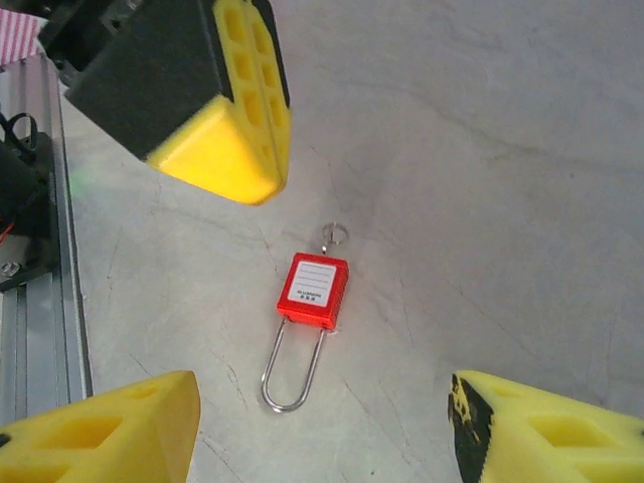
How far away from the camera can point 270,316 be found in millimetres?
280

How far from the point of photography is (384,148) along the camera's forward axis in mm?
357

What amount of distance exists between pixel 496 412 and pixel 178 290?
0.890 ft

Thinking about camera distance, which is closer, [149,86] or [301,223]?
[149,86]

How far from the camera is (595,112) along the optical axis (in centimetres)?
34.5

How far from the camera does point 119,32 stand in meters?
0.110

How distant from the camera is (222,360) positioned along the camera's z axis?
0.267 metres

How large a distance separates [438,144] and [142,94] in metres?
0.288

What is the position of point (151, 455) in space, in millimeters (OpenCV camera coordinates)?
(-30, 38, 70)

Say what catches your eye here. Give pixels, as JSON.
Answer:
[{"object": "small metal ring", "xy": [334, 236]}]

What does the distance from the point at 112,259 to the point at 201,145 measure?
0.853ft

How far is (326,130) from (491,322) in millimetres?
230

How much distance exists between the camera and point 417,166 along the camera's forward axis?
339 millimetres

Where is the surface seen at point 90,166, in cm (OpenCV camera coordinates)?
(-23.4, -7.9, 40.4)

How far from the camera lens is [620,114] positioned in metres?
0.340

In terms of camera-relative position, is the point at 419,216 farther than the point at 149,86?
Yes

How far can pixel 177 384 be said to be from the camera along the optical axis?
83 millimetres

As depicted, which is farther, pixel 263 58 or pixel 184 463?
pixel 263 58
